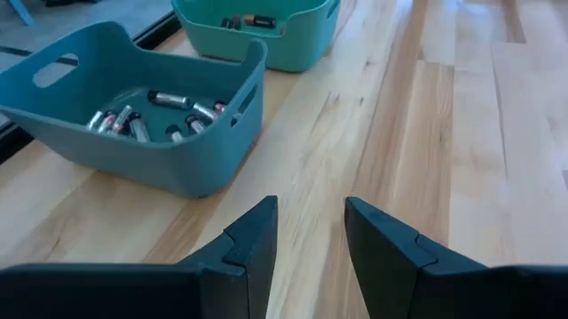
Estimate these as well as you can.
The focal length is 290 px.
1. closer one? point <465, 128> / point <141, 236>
point <141, 236>
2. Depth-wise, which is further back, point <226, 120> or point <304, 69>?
point <304, 69>
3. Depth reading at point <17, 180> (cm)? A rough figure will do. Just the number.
26
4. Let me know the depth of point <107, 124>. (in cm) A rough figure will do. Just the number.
29
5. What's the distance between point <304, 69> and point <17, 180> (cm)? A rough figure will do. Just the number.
31
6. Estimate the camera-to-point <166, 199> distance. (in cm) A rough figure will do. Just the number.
24
